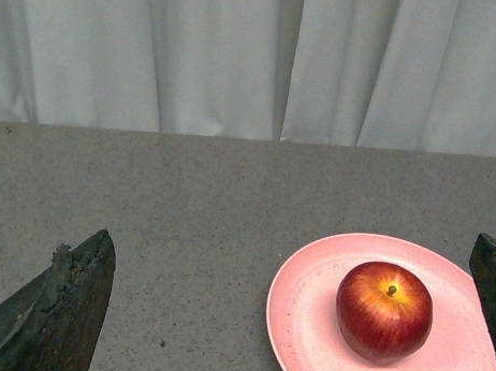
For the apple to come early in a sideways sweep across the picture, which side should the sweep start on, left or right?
right
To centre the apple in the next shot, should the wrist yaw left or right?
right
